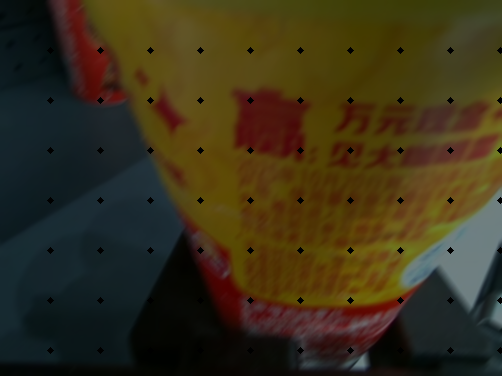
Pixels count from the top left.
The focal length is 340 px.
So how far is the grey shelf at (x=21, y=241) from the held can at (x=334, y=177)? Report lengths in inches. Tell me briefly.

It's about 10.7 inches.

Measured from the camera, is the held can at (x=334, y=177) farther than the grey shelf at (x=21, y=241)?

nope

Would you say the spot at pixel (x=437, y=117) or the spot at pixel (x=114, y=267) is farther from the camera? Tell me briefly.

The spot at pixel (x=114, y=267).

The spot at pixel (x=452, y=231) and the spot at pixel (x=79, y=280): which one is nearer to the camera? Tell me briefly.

the spot at pixel (x=452, y=231)

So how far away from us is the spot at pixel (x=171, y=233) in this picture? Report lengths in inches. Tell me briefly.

Around 11.2 inches.

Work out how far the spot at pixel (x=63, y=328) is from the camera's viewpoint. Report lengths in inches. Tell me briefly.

It's 8.6 inches away.

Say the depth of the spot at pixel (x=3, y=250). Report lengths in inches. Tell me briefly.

9.4 inches, roughly.

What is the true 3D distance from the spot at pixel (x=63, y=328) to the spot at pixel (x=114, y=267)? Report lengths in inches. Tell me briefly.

Somewhere around 1.9 inches.

